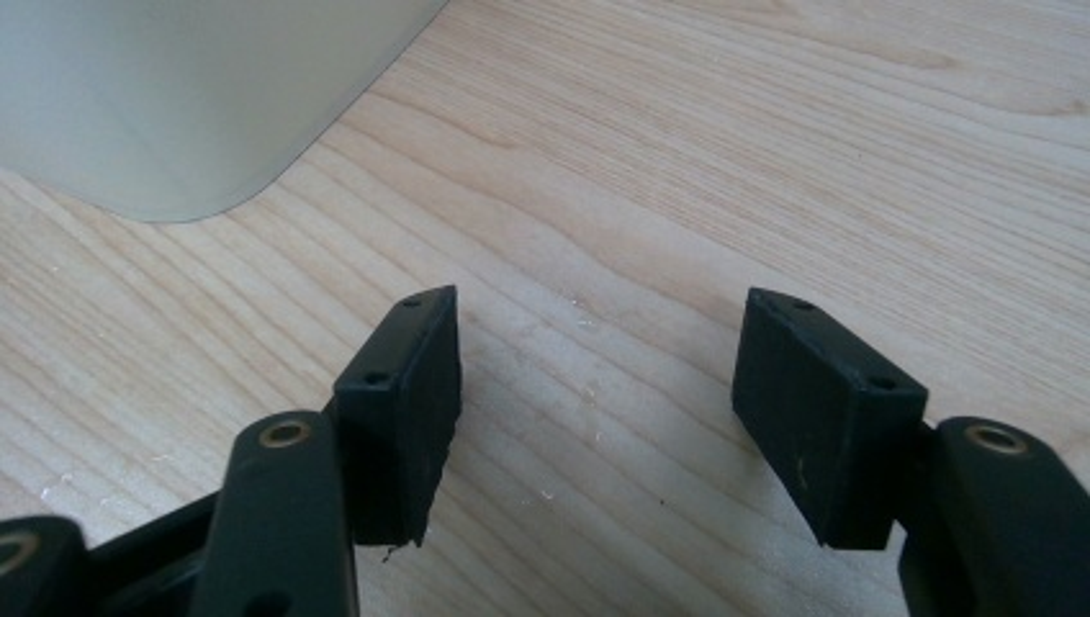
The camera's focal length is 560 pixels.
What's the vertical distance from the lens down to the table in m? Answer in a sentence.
The camera is 0.103 m above the table.
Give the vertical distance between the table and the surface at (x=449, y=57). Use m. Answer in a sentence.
The surface at (x=449, y=57) is 0.000 m above the table.
